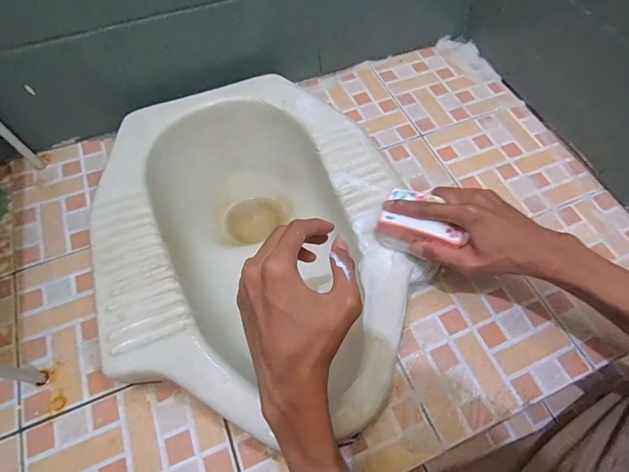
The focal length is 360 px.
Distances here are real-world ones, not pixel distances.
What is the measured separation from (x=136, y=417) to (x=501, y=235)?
1.409ft

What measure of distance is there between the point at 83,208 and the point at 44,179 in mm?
89

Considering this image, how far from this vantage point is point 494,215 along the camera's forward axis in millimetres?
349

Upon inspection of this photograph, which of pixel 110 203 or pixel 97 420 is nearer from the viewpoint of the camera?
pixel 97 420

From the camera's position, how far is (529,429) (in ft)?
1.543

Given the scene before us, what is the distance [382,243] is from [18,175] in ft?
1.800

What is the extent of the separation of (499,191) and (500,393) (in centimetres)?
29.1

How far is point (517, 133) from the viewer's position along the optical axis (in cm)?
58.2

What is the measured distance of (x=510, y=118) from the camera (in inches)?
23.59

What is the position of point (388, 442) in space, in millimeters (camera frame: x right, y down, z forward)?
(79, 219, 357)

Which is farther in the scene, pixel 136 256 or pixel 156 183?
pixel 156 183

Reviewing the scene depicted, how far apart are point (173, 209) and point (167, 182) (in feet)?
0.149

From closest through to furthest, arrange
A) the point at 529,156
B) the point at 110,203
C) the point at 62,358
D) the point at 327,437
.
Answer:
the point at 327,437 < the point at 62,358 < the point at 110,203 < the point at 529,156

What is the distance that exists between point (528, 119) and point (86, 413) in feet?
2.450

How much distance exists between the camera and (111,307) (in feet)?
1.325

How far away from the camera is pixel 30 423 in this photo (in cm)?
39.2

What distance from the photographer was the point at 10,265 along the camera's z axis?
1.625 feet

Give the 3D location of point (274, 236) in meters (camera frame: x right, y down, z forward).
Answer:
(-0.032, 0.001, 0.303)

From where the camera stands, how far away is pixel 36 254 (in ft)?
1.652

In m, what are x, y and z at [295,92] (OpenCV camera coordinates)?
(-0.026, -0.215, 0.568)

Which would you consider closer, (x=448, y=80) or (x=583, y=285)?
(x=583, y=285)

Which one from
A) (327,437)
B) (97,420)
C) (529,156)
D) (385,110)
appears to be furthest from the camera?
(385,110)

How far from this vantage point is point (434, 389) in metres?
0.379
